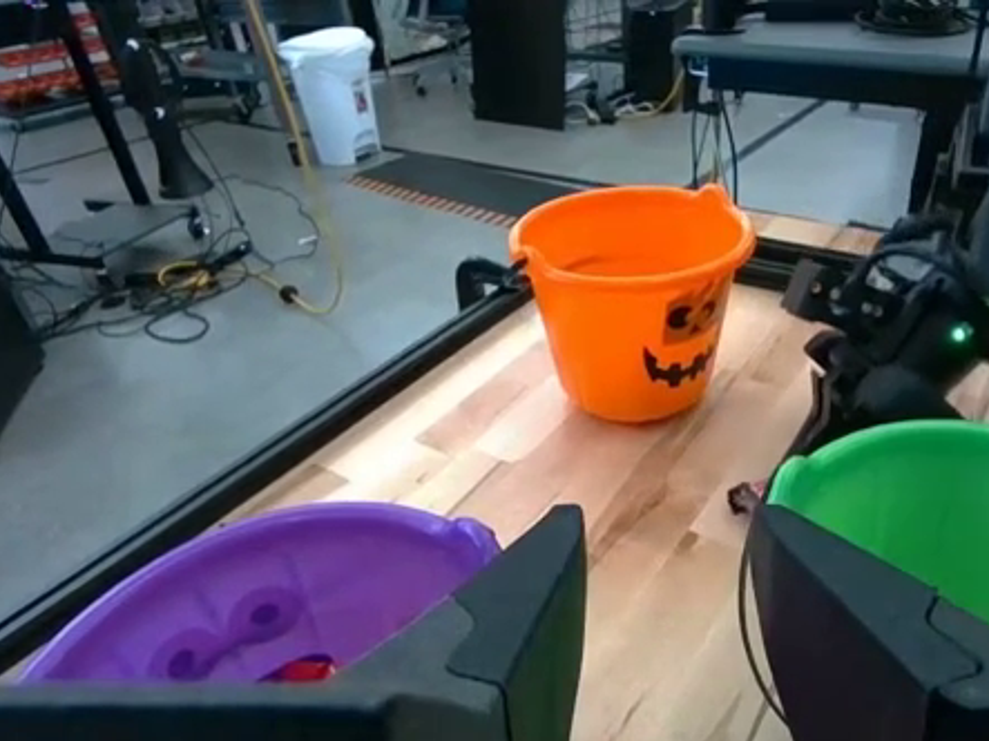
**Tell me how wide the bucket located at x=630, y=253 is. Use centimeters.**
14.4 cm

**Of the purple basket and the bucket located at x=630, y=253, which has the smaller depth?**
the purple basket

